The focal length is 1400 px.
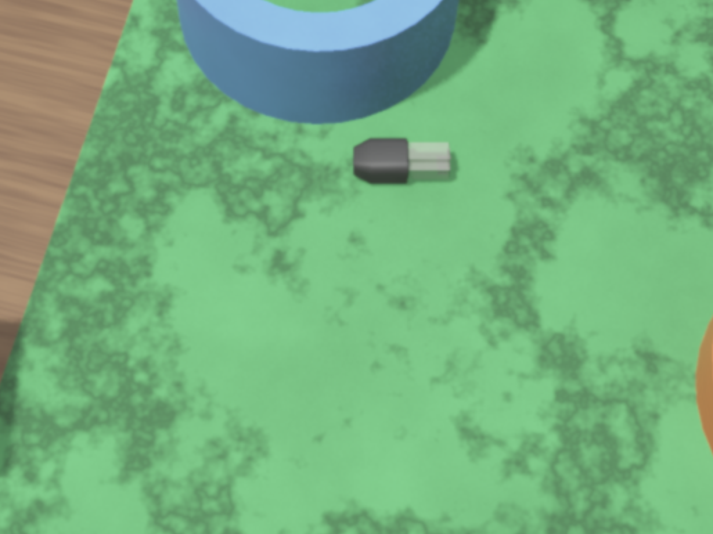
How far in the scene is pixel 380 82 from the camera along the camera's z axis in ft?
1.651

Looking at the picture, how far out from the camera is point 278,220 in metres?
0.502

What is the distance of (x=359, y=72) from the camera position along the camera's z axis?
0.492m

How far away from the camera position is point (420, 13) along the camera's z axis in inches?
19.05

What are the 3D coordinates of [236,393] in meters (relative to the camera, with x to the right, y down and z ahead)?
(-0.041, 0.043, 0.474)

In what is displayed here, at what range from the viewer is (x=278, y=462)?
1.521 ft

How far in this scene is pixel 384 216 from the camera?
504mm

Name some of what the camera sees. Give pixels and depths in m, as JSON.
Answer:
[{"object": "plug", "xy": [400, 161], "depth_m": 0.499}]

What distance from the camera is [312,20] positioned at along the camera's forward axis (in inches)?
18.95

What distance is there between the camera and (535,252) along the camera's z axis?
19.66 inches

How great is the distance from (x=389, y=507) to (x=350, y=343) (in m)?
0.059

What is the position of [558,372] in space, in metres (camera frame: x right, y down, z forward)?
(0.070, 0.036, 0.480)
